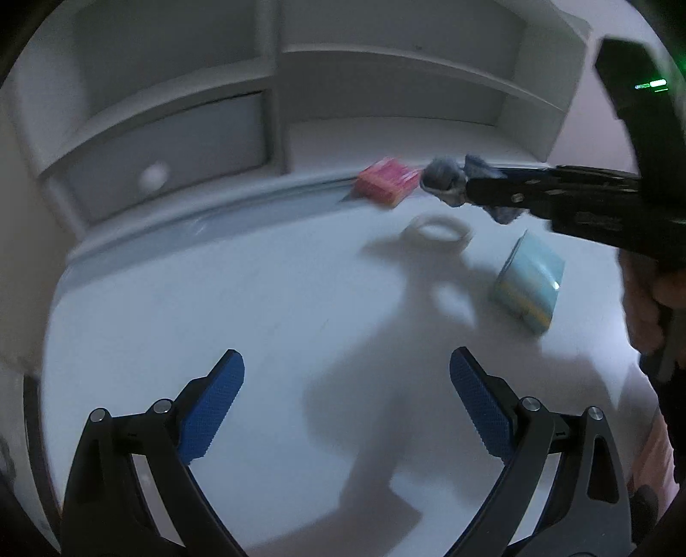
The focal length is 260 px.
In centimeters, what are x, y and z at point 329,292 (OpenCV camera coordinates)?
(-1.0, 1.0, 17.4)

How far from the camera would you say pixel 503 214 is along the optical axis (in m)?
0.154

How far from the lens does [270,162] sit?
247 mm

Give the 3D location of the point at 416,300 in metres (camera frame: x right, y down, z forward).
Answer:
(0.049, 0.016, 0.174)

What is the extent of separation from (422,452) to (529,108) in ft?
1.958

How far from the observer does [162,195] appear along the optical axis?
0.219 metres

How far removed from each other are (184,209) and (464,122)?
0.510m

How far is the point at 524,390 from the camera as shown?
5.41 inches

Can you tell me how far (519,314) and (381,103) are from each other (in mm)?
369

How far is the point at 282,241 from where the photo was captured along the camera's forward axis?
198 mm

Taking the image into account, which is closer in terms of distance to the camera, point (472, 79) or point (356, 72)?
point (472, 79)

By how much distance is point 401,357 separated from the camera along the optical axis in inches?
5.92

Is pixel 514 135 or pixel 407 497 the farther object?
pixel 514 135

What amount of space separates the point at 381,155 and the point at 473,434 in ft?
0.955

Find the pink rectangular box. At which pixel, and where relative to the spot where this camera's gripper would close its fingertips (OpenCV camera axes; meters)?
(387,182), offset (0.039, -0.119, 0.091)

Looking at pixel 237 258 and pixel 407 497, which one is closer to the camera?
pixel 407 497

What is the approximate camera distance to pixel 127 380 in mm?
121

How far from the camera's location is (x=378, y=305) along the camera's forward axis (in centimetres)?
17.1

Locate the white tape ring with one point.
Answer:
(440, 229)

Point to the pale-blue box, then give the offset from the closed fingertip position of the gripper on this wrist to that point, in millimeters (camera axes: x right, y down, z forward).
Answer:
(530,282), offset (150, -31, 43)
